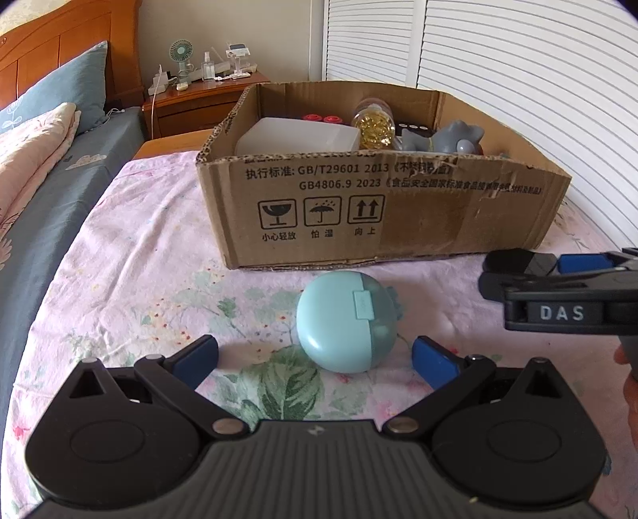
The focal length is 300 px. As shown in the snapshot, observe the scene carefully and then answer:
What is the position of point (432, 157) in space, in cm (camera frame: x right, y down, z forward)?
(6.1, -5.8, 13.9)

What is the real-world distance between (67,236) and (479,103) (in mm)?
824

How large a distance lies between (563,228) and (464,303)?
0.186 m

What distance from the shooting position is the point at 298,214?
15.7cm

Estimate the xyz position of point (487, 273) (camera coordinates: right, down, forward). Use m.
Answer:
(0.108, 0.003, 0.164)

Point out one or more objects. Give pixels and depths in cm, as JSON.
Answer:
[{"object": "nightstand", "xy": [199, 92], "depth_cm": 83.3}, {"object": "cardboard box", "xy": [379, 215], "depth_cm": 16.2}, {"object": "teal round case", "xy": [347, 321], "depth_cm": 13.7}]

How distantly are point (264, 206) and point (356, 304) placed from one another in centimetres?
6.8

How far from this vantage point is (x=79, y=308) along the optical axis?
16.0 centimetres

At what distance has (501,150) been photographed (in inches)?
8.94

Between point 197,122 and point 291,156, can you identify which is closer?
point 291,156

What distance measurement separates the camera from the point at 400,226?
16.9cm

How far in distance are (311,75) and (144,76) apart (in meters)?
0.807

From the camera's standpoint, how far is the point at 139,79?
0.844 metres

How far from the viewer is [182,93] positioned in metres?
0.832

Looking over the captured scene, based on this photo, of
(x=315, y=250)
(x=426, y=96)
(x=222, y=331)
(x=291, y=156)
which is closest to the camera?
(x=291, y=156)

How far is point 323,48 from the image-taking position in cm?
112.9

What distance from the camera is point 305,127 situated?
0.208 meters
